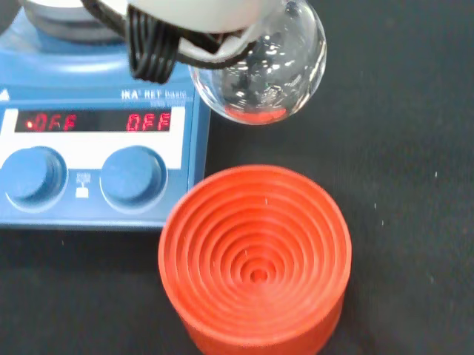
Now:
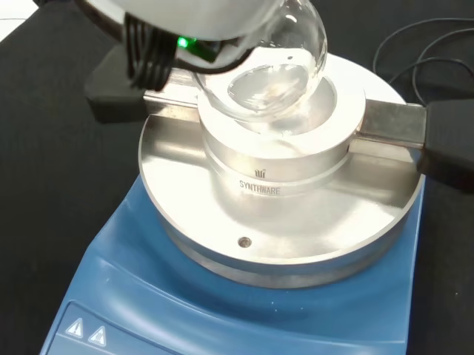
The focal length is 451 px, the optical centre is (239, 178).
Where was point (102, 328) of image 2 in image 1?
[5, 89]
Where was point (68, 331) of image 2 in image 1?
out of view
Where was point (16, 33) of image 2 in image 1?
out of view
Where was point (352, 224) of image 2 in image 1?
out of view
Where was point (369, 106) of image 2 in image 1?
out of view
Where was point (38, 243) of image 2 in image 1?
out of view
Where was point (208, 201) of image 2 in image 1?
out of view
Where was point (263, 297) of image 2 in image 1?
[113, 48]
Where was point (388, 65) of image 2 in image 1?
out of view
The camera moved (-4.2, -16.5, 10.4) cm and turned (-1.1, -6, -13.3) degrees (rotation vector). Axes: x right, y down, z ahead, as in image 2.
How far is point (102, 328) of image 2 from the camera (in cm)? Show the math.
In image 1: (5, 89)
Lens distortion: small
Corrected for the turn = (5, 89) rotated by (1.1, 6, 13.3) degrees = (87, 40)
Shift in y = 40 - 328 = -288 px
Pixels from centre = 40 - 178 = -138 px
Depth = (focal length * move down - pixels from centre * move ahead) / shift = (451 * (-16.5) - (-138) * 10.4) / (-288) = (-7441.5 - (-1435.2)) / (-288) = -6006.3 / (-288) = 20.9 cm
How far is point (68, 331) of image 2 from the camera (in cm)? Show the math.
In image 1: out of view, so can't triangulate
Estimated depth ≈ 21.4 cm
